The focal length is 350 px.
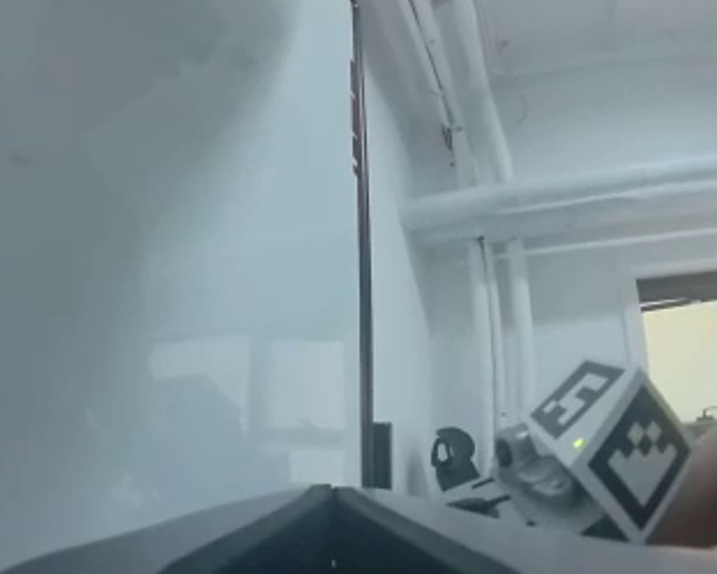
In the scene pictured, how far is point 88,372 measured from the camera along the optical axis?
0.095m

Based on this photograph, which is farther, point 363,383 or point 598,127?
point 598,127

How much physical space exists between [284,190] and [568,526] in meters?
0.244

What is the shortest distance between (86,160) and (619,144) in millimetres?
2308

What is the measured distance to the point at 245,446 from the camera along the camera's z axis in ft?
0.518

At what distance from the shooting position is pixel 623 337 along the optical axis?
1.554m

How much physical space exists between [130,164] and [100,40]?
0.186ft

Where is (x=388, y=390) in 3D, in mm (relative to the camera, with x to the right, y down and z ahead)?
(118, 397, 1294)

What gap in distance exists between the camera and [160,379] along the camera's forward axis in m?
0.121

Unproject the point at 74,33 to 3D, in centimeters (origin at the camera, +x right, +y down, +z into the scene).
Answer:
(-10.6, -10.2, 9.5)

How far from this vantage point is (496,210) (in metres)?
1.550

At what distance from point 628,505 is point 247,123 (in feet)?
0.909

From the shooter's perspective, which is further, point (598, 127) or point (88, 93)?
point (598, 127)

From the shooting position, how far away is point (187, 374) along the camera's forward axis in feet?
0.440

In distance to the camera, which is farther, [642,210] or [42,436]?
[642,210]

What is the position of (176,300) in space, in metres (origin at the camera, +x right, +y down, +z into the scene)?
(-0.076, 0.005, 0.135)

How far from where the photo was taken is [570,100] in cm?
182.1

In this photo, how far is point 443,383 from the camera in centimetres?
185.4

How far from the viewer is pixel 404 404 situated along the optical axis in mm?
1449

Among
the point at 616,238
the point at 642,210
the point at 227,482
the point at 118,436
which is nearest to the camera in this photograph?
the point at 118,436

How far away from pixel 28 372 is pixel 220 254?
100 millimetres

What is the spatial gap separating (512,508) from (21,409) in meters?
0.222

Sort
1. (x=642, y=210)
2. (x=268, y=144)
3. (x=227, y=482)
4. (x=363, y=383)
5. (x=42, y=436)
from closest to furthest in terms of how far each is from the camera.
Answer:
(x=42, y=436) → (x=227, y=482) → (x=268, y=144) → (x=363, y=383) → (x=642, y=210)
